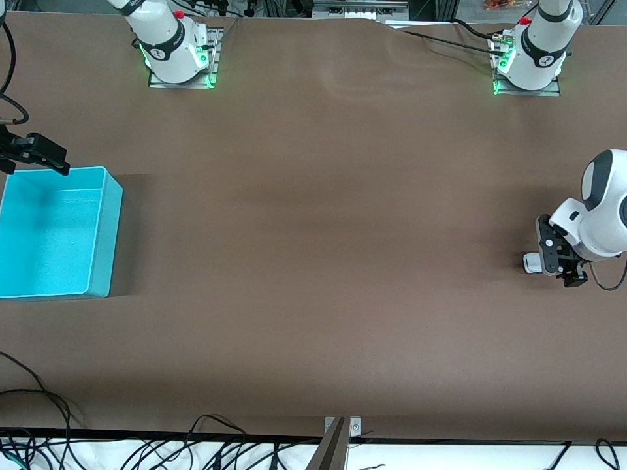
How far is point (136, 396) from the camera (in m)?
0.977
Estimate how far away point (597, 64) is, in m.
1.272
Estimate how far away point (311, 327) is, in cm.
103.1
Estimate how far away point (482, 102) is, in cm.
122.7
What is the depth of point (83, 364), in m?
1.002
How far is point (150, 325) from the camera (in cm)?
103.0
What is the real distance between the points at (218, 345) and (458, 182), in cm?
74.4
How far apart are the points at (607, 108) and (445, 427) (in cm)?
98.9
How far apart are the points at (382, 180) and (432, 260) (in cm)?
25.5
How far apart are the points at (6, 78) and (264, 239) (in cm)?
96.0
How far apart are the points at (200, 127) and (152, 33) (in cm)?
25.5
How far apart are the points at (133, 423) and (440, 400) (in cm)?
69.7
